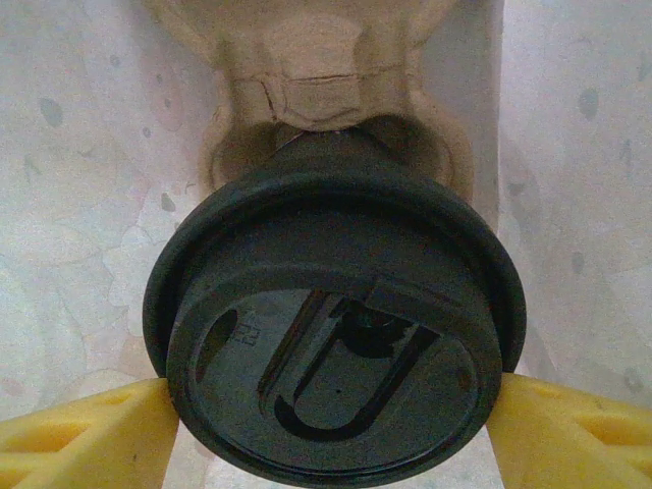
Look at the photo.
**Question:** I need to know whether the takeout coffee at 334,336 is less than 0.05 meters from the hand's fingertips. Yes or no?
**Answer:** yes

